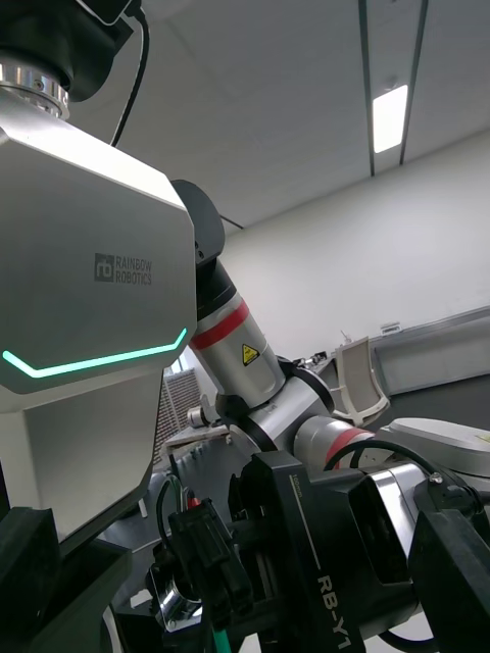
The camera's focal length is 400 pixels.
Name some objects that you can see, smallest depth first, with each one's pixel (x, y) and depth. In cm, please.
- beige chair: [358, 398], 295.0 cm
- rectangular ceiling light: [389, 108], 365.0 cm

